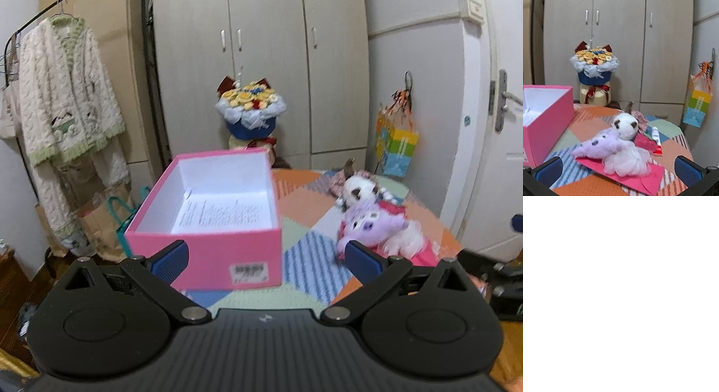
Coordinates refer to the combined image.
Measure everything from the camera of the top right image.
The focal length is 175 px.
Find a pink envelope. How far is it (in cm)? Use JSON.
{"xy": [639, 180], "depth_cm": 33.1}
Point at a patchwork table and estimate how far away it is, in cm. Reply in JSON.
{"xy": [597, 194], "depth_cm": 31.2}
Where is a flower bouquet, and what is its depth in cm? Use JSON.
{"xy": [594, 68], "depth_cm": 89.0}
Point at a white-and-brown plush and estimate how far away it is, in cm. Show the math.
Position in the image: (625, 124)
Opposite edges: (613, 118), (636, 133)
Span in pixels = sqrt((636 - 613)**2 + (133 - 118)**2) = 27 px
Real span ~ 7.4 cm
Distance from the camera = focal length * real span / span in pixels = 175 * 7.4 / 27 = 48.0 cm
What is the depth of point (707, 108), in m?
0.800
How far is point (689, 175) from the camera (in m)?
0.102
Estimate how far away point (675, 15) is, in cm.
100.4
